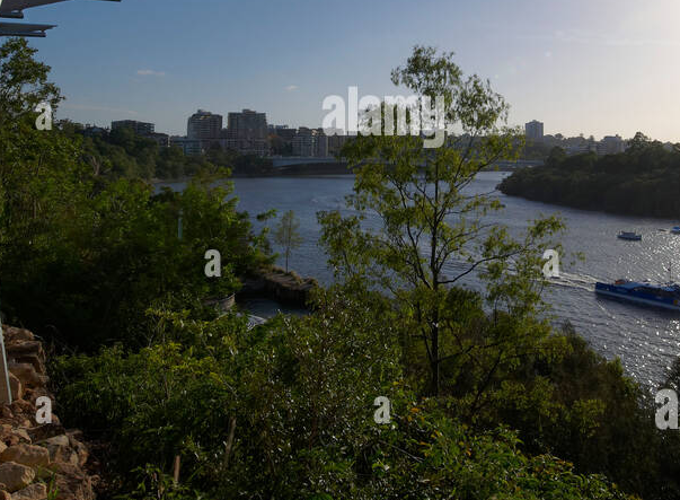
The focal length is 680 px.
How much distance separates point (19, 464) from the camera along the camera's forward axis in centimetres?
389

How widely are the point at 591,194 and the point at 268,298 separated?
34.9 metres

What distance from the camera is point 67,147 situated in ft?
49.2

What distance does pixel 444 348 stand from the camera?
1856 cm

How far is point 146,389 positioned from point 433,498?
108 inches

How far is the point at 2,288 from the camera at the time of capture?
9206 mm

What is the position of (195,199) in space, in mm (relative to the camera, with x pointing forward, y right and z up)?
(15043, -3107, 1167)

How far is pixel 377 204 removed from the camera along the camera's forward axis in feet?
57.2

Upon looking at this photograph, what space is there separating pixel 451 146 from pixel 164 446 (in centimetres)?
1366

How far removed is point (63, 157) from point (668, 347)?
20.8 meters

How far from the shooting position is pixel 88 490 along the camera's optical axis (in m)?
4.35

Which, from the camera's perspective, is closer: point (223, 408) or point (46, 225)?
point (223, 408)

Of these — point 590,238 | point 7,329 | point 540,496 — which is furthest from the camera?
point 590,238

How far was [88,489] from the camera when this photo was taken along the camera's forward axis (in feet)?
14.3

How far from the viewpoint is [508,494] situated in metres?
3.97

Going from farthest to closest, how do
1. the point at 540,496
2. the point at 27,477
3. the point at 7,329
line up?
the point at 7,329
the point at 540,496
the point at 27,477

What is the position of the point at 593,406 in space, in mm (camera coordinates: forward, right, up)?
(16101, 5989, -3610)

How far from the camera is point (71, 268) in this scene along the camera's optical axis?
403 inches

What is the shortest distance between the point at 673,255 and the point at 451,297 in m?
25.9

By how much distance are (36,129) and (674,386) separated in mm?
17296

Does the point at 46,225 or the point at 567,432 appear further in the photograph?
the point at 567,432

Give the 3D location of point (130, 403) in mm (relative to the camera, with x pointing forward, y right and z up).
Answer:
(5731, -1651, -1189)
